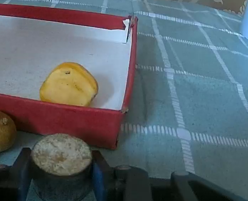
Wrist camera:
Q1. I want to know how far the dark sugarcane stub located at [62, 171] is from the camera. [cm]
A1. 11.6 centimeters

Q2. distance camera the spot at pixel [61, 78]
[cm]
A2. 20.8 centimeters

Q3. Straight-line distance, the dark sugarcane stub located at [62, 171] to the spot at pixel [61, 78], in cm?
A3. 10.7 centimeters

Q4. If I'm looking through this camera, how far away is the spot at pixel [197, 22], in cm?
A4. 49.6 centimeters

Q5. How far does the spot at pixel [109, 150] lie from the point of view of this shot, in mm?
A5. 189 millimeters

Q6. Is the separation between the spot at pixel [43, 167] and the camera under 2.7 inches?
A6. no

